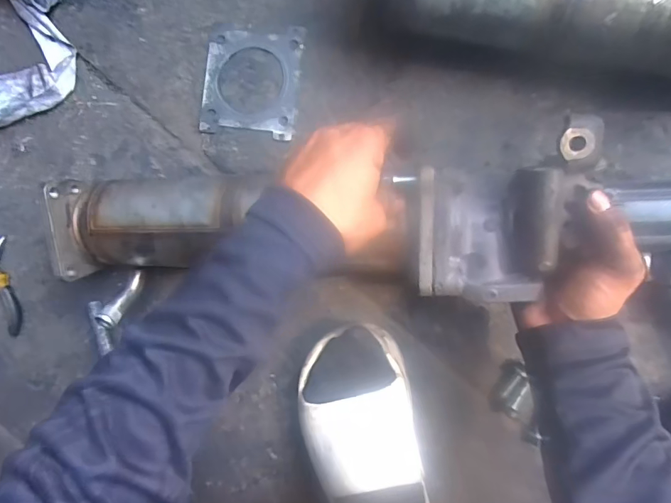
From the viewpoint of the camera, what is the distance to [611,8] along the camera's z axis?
35.8cm

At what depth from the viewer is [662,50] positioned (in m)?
0.380

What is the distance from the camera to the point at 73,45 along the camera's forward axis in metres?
0.456

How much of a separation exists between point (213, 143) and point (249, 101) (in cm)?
5.9

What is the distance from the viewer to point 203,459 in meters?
0.489

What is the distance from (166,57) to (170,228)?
0.702 feet

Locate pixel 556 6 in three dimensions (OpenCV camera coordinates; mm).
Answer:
(171, -191, 359)

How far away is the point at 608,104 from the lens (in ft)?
1.455

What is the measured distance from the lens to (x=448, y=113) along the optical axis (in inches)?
17.95

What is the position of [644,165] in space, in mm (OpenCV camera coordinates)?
(299, -84, 456)

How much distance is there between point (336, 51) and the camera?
0.450 m

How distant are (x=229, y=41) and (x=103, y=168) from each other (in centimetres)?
19.7

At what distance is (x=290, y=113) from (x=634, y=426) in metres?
0.386

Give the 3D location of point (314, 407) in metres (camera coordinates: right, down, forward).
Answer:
(-0.021, 0.150, 0.422)

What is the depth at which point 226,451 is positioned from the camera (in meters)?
0.490

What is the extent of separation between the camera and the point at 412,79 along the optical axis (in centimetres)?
45.3

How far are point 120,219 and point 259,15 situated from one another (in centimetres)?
25.7

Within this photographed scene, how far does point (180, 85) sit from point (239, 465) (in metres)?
0.430
